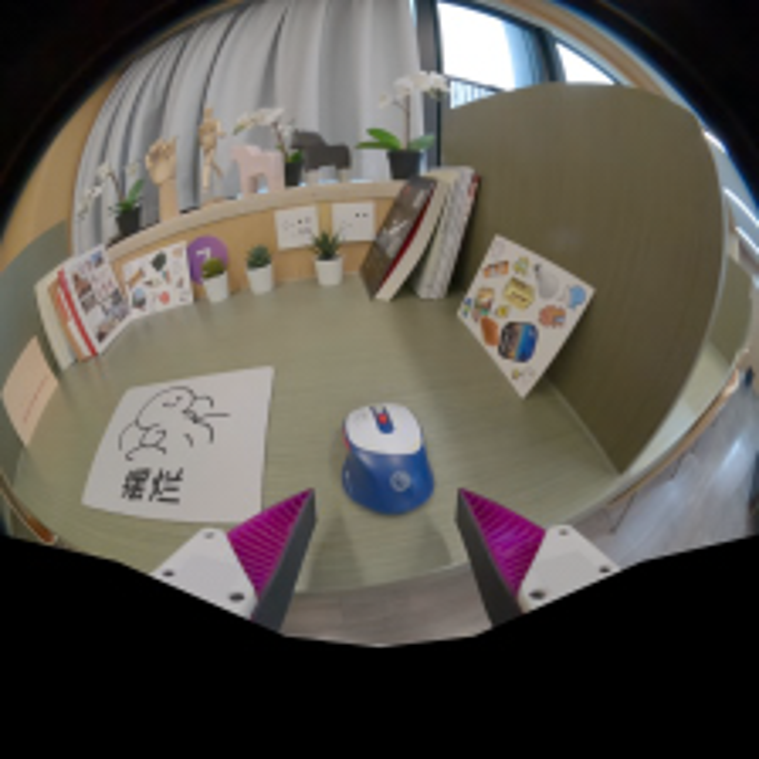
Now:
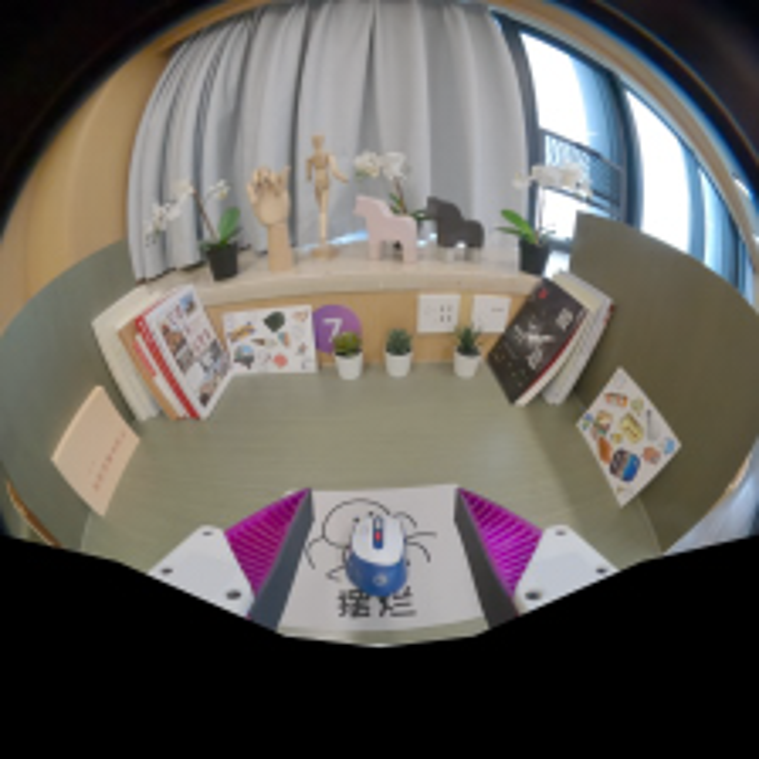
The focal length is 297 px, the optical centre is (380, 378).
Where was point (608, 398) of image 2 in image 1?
[486, 271]
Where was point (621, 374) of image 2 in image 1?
[499, 241]
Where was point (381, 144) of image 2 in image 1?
[276, 107]
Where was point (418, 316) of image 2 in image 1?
[277, 233]
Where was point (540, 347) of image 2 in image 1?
[398, 235]
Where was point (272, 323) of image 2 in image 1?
[157, 264]
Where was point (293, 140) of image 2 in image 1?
[200, 119]
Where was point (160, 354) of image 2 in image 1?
[71, 299]
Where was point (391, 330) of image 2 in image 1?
[251, 249]
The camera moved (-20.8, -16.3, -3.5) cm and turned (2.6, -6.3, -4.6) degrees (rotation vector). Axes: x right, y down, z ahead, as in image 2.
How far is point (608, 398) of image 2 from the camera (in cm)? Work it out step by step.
Same point in image 1: (486, 271)
Lens distortion: too large to triangulate
Depth by eye ≈ 42.9 cm
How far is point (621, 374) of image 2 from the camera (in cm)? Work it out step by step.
Same point in image 1: (499, 241)
Lens distortion: too large to triangulate
Depth by eye ≈ 40.6 cm
